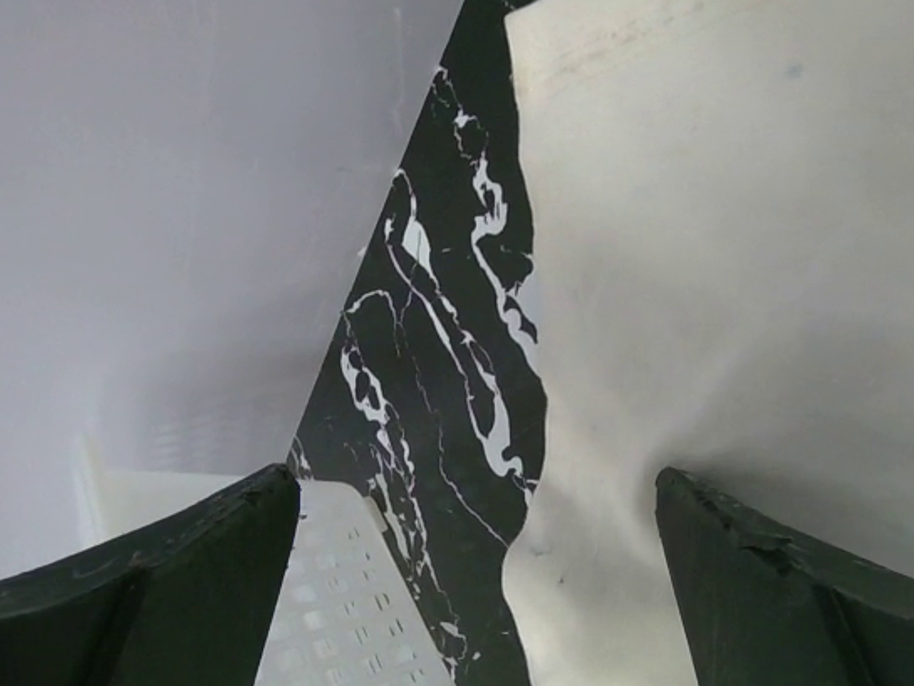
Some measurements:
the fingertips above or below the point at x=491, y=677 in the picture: Above.
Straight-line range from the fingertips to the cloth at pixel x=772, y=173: 9 cm.
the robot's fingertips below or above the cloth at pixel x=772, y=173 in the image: Below.
